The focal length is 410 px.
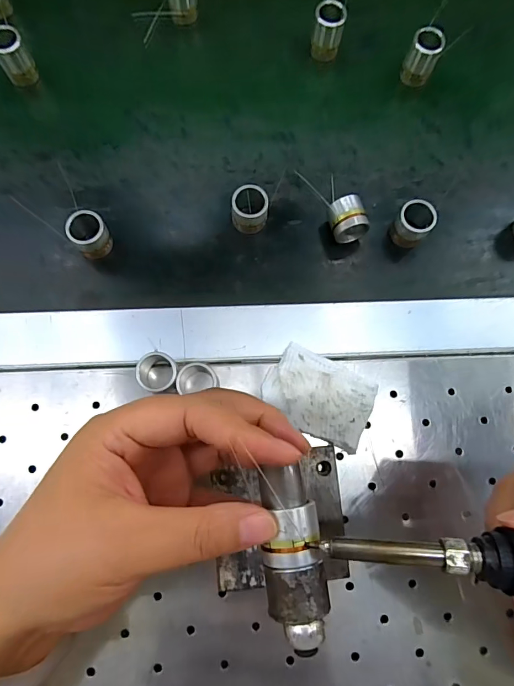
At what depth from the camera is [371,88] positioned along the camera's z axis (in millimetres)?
347

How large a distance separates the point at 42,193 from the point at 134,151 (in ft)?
0.250

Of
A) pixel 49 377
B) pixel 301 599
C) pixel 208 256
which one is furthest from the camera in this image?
pixel 208 256

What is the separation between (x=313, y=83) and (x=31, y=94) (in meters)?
0.228

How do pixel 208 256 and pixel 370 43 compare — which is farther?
pixel 370 43

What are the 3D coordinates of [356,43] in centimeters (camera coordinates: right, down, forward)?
(8.1, -24.1, 35.2)

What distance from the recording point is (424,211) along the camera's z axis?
28.9 cm

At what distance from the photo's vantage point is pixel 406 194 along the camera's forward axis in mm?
317

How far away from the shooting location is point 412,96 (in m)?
0.349

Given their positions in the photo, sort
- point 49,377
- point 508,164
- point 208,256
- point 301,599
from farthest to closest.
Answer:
point 508,164
point 208,256
point 49,377
point 301,599

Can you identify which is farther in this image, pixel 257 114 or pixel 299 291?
pixel 257 114

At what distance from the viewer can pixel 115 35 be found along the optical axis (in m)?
0.350

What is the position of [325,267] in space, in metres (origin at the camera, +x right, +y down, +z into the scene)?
(0.050, -0.054, 0.303)

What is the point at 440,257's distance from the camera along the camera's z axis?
305 millimetres

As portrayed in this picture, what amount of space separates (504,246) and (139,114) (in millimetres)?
298

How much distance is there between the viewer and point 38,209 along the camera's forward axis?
0.303 m

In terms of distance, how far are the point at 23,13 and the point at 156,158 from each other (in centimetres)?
17.8

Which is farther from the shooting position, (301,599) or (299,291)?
(299,291)

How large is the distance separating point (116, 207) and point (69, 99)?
0.108 metres

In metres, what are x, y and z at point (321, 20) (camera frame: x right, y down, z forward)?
(0.048, -0.239, 0.324)

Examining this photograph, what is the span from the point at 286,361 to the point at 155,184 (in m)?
0.170

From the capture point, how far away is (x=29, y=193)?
310 millimetres

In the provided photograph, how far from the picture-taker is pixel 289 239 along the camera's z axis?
1.001 feet
